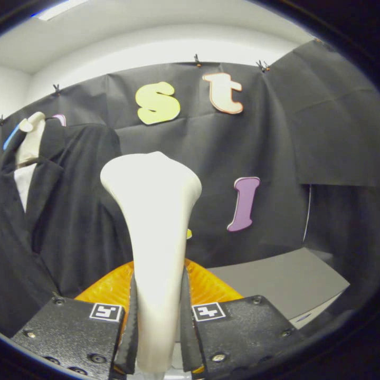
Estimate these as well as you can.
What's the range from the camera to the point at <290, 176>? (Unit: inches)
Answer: I'd estimate 29 inches.
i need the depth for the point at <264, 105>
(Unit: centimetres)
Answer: The point at <264, 105> sits about 68 centimetres away.
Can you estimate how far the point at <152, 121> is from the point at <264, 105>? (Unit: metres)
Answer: Best guess: 0.57 metres.
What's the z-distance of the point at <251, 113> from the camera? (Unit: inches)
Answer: It's about 29 inches away.
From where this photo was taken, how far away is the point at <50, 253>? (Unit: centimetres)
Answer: I'd estimate 24 centimetres.
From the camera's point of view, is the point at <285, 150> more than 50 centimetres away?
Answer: yes
